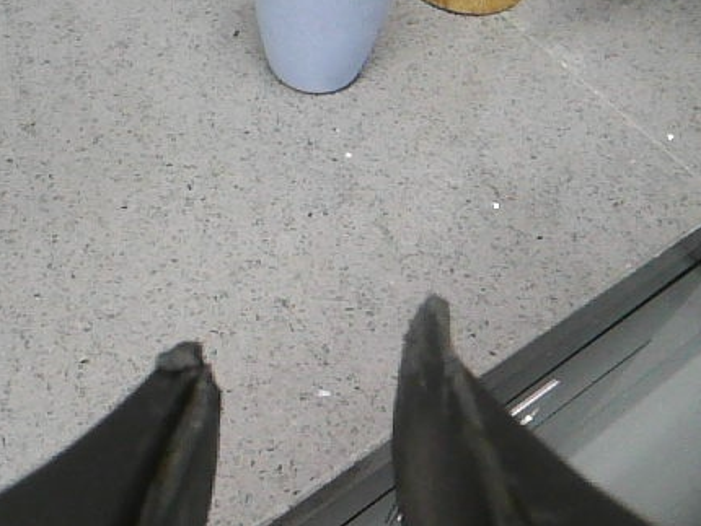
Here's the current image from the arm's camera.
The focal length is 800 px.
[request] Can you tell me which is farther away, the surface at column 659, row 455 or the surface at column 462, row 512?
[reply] surface at column 659, row 455
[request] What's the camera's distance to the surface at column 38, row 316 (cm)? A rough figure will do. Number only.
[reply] 35
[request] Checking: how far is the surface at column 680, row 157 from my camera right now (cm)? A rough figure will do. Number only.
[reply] 44
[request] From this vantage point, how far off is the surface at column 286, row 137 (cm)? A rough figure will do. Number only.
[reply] 42
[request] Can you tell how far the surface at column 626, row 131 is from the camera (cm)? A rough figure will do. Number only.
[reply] 45
